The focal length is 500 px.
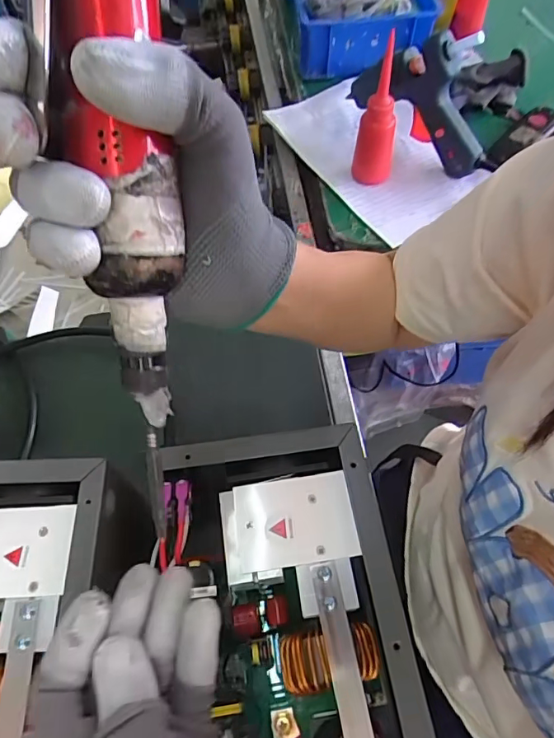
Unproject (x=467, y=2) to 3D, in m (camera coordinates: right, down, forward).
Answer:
(0.276, -0.533, 0.726)

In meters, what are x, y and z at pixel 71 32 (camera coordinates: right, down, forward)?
(-0.070, -0.115, 0.171)

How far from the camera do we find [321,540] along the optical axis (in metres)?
0.30

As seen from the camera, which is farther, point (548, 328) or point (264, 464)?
point (264, 464)

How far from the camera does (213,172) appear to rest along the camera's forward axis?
0.18 meters

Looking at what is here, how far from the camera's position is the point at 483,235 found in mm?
292

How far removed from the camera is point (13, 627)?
0.926 ft

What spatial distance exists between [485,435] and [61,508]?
0.27 metres

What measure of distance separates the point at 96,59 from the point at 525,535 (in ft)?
1.00

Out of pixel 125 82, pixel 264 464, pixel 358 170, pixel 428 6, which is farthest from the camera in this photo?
pixel 428 6

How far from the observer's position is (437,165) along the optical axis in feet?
2.13

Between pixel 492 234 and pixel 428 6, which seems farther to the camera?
pixel 428 6

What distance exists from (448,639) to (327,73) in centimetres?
74.4

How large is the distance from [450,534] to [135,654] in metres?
0.28

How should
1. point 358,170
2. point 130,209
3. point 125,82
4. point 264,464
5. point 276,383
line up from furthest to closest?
1. point 358,170
2. point 276,383
3. point 264,464
4. point 130,209
5. point 125,82

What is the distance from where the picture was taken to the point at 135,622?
22.5cm

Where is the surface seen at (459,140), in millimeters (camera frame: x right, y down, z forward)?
(219, -275, 602)

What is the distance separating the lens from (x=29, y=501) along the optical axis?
315 millimetres

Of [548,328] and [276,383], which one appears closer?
[548,328]

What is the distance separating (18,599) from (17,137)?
0.25m

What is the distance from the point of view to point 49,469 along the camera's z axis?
1.023 feet

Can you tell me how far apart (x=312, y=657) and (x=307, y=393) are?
0.914ft

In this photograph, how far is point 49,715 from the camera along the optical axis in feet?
0.64
